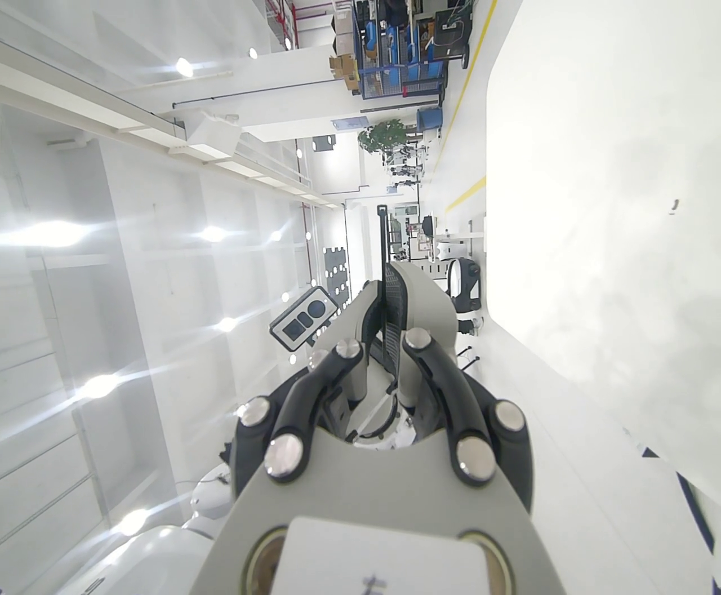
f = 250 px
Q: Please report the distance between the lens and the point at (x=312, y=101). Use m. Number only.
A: 4.263
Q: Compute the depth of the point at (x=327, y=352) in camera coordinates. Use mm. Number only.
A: 88
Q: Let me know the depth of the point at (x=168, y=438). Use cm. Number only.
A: 358.0
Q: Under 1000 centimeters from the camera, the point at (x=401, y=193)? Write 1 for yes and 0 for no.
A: 1
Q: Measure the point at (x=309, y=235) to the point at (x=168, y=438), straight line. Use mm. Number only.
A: 5086
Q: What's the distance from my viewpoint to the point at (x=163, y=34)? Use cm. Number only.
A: 366.3
